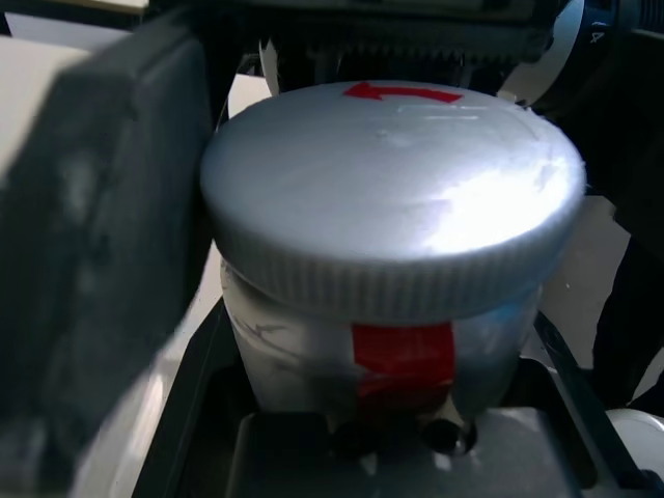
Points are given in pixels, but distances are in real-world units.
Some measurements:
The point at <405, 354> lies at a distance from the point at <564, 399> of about 3.5 cm.
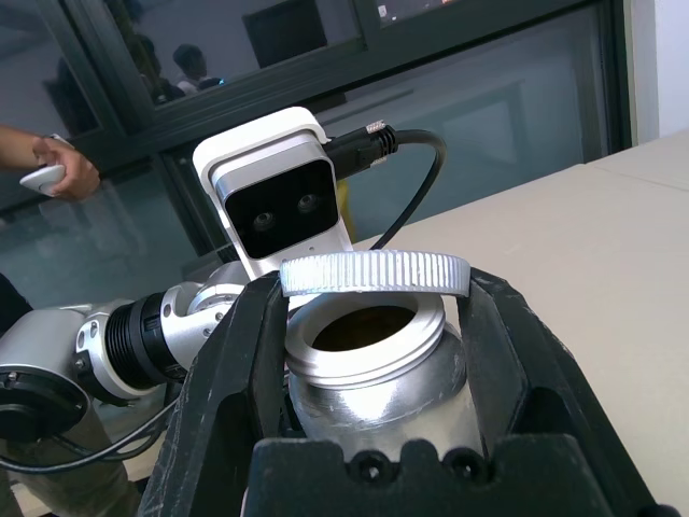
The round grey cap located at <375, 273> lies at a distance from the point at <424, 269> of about 1.4 cm.
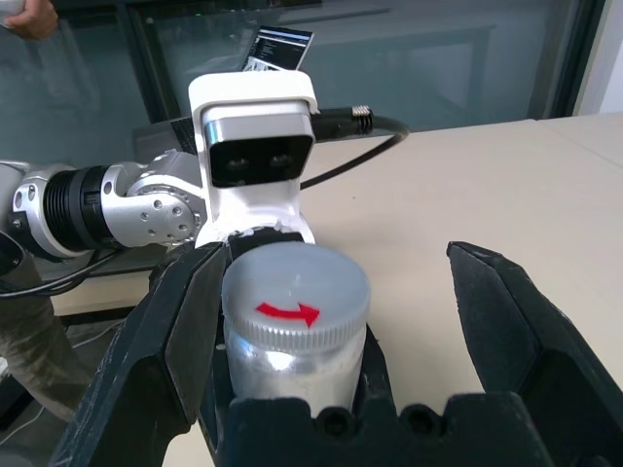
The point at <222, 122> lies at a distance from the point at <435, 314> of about 24.0 cm.
